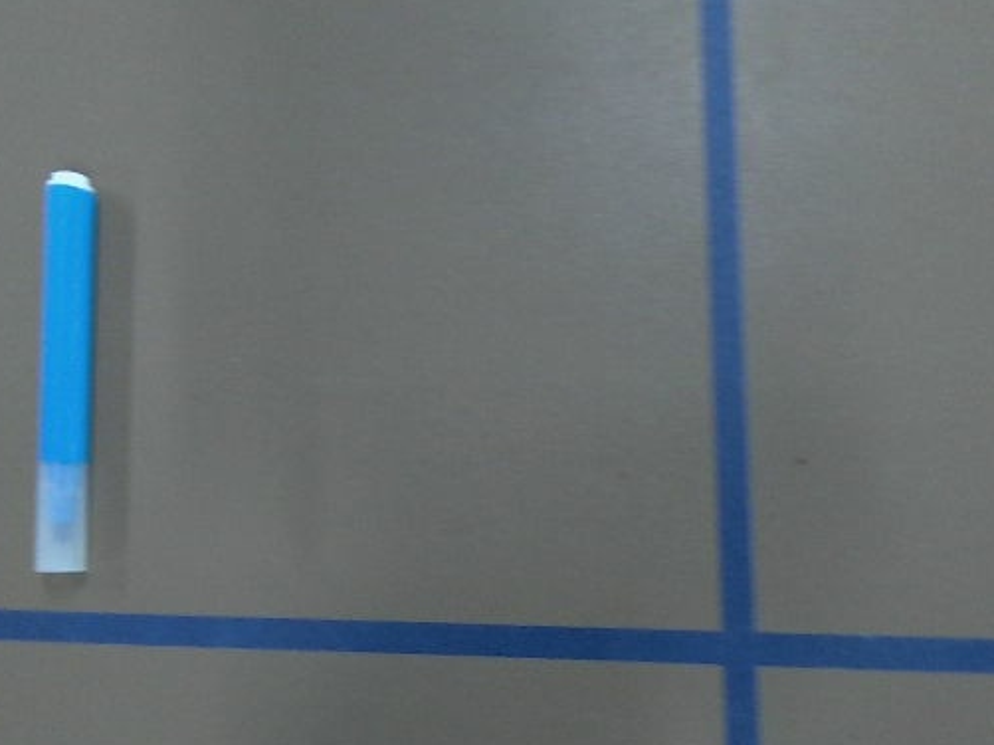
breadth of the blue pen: 0.017 m.
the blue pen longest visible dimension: 0.135 m.
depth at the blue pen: 0.308 m.
